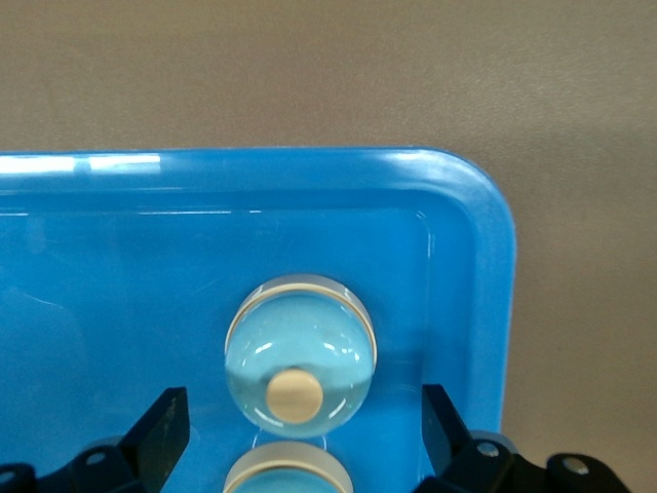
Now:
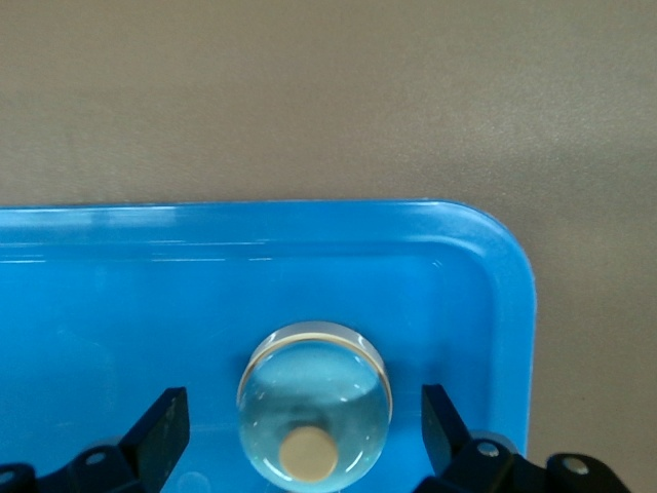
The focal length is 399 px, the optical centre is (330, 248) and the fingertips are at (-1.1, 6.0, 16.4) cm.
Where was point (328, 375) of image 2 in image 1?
[314, 323]
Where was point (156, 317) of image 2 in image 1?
[140, 272]
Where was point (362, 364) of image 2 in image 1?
[348, 313]
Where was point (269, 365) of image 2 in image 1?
[256, 314]
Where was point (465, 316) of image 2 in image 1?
[448, 268]
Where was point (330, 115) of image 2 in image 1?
[316, 66]
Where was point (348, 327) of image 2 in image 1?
[334, 280]
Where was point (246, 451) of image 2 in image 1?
[235, 399]
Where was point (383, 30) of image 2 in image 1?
out of view
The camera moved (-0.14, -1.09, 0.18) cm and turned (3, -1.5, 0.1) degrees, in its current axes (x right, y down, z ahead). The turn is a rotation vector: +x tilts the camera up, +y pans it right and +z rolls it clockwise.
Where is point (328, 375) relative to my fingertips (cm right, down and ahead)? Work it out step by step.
Same point in image 1: (314, 323)
Lens distortion: small
Without the rotation = (314, 323) rotated by (-3, 1.5, -0.1) degrees = (324, 345)
Shift in y = 345 - 375 = -30 px
Pixels from centre = 345 - 248 = 97 px
Depth = (focal length * move down - pixels from centre * move ahead) / shift = (399 * (-1.09) - 97 * 0.18) / (-30) = (-434.91 - 17.46) / (-30) = -452.37 / (-30) = 15.1 cm
Right of the camera = (x - centre x) * depth / focal length = (328 - 330) * 15.1 / 399 = -0.1 cm
Down from the camera = (y - centre y) * depth / focal length = (375 - 248) * 15.1 / 399 = 4.8 cm
From the fingertips = (right, down, depth) - fingertips = (-0.1, 4.8, 15.1) - (-1.1, 6.0, 16.4) = (1.0, -1.2, -1.3) cm
Between the fingers? maybe
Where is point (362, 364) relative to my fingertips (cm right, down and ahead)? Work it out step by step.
Same point in image 1: (348, 313)
Lens distortion: small
Without the rotation = (348, 313) rotated by (-3, 1.5, -0.1) degrees = (359, 335)
Shift in y = 335 - 364 = -29 px
Pixels from centre = 335 - 248 = 87 px
Depth = (focal length * move down - pixels from centre * move ahead) / shift = (399 * (-1.09) - 87 * 0.18) / (-29) = (-434.91 - 15.66) / (-29) = -450.57 / (-29) = 15.5 cm
Right of the camera = (x - centre x) * depth / focal length = (362 - 330) * 15.5 / 399 = 1.2 cm
Down from the camera = (y - centre y) * depth / focal length = (364 - 248) * 15.5 / 399 = 4.5 cm
From the fingertips = (right, down, depth) - fingertips = (1.2, 4.5, 15.5) - (-1.1, 6.0, 16.4) = (2.3, -1.5, -0.9) cm
Between the fingers? maybe
